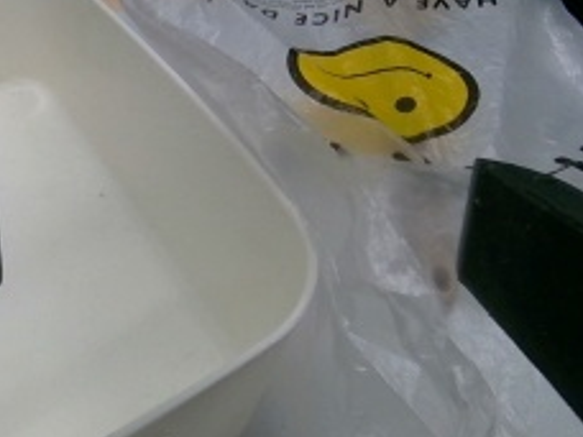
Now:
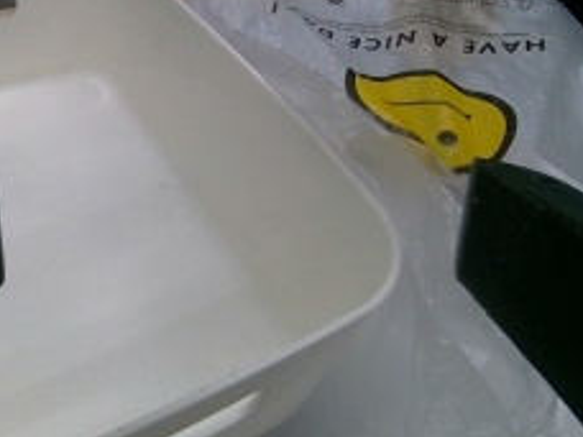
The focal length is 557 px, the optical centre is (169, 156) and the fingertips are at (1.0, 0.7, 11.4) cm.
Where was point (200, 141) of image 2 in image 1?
[132, 147]
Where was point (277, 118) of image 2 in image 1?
[192, 121]
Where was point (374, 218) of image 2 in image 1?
[292, 226]
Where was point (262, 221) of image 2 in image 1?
[194, 229]
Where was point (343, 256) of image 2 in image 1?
[270, 266]
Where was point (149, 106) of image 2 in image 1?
[84, 111]
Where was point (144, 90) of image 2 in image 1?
[77, 96]
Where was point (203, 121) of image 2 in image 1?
[131, 126]
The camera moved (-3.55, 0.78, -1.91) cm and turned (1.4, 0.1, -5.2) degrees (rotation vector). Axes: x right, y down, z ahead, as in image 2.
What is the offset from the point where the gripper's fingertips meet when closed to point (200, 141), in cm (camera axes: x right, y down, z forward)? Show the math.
Match in image 1: (132, 147)
Lens distortion: small
With the camera's turn undone = (132, 147) rotated by (-1.4, -0.1, 5.2) degrees = (131, 157)
Parallax in x = 131 - 200 = -69 px
Pixels from centre = 131 - 169 = -38 px
Depth = (focal length * move right - pixels from centre * move ahead) / parallax = (557 * (-3.55) - (-38) * (-1.91)) / (-69) = (-1977.35 - 72.58) / (-69) = -2049.93 / (-69) = 29.7 cm
Right of the camera = (x - centre x) * depth / focal length = (200 - 169) * 29.7 / 557 = 1.7 cm
Down from the camera = (y - centre y) * depth / focal length = (141 - 156) * 29.7 / 557 = -0.8 cm
Offset = (right, down, depth) - fingertips = (1.7, -0.8, 29.7) - (1.0, 0.7, 11.4) = (0.7, -1.5, 18.3) cm
Is that point where the fingertips would close? no
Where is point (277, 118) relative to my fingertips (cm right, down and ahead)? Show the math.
Match in image 1: (192, 121)
Lens distortion: small
With the camera's turn undone = (192, 121) rotated by (-1.4, -0.1, 5.2) degrees = (193, 137)
Parallax in x = 193 - 277 = -84 px
Pixels from centre = 193 - 169 = 24 px
Depth = (focal length * move right - pixels from centre * move ahead) / parallax = (557 * (-3.55) - 24 * (-1.91)) / (-84) = (-1977.35 - (-45.84)) / (-84) = -1931.51 / (-84) = 23.0 cm
Right of the camera = (x - centre x) * depth / focal length = (277 - 169) * 23.0 / 557 = 4.5 cm
Down from the camera = (y - centre y) * depth / focal length = (118 - 156) * 23.0 / 557 = -1.6 cm
Offset = (right, down, depth) - fingertips = (4.5, -1.6, 23.0) - (1.0, 0.7, 11.4) = (3.5, -2.3, 11.6) cm
Is that point where the fingertips would close? no
